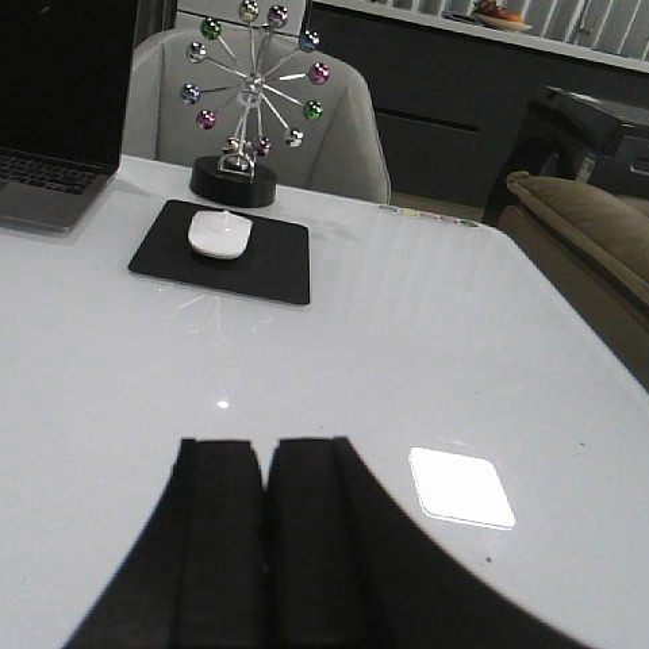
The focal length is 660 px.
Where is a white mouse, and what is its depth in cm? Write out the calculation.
Location: (218, 233)
Edge pixels: (191, 226), (246, 242)
Apparent span = √((246 - 191)² + (242 - 226)²) = 57 px
True span ≈ 5.5 cm
Distance from the camera = focal length × true span / apparent span = 660 × 5.5 / 57 = 63.7 cm
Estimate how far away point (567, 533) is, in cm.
38.8
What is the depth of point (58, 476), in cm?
35.0
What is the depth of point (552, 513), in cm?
40.1
